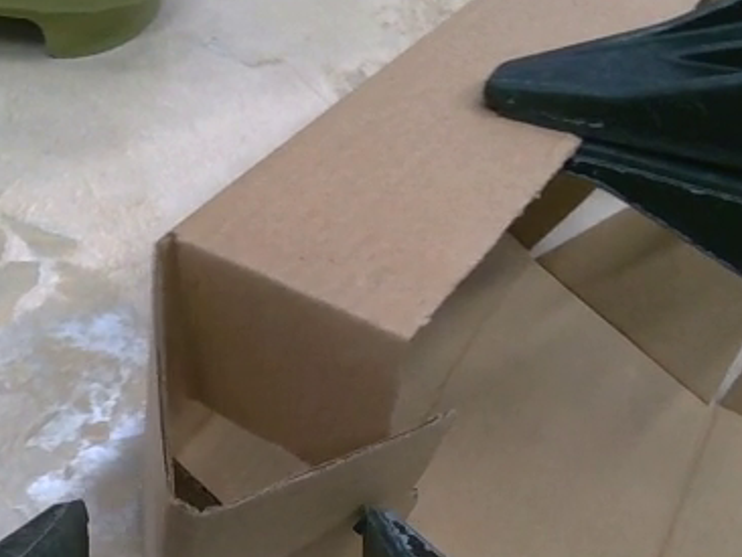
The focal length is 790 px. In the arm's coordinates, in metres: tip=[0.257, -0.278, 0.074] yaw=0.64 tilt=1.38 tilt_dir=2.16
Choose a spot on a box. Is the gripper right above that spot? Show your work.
Box: pixel (369, 345)
Going straight down, the gripper lands at: (224, 527)
Error right in the picture ≈ 0.013 m
Error up in the picture ≈ 0.017 m
Picture right, in the arm's axes = (cos(yaw), sin(yaw)) = (cos(0.64), sin(0.64)) = (0.802, 0.597)
Picture up, in the arm's axes = (-sin(yaw), cos(yaw)) = (-0.597, 0.802)
Move = error right · picture right + error up · picture up = 0.013 · (0.802, 0.597) + 0.017 · (-0.597, 0.802) = (0.000, 0.021) m
New position = tip + move = (0.257, -0.278) + (0.000, 0.021) = (0.257, -0.257) m
Distance to move = √(0.000² + 0.021²) = 0.021 m
Lined up (within 0.02 m)? 0.021 ≥ 0.02, so no
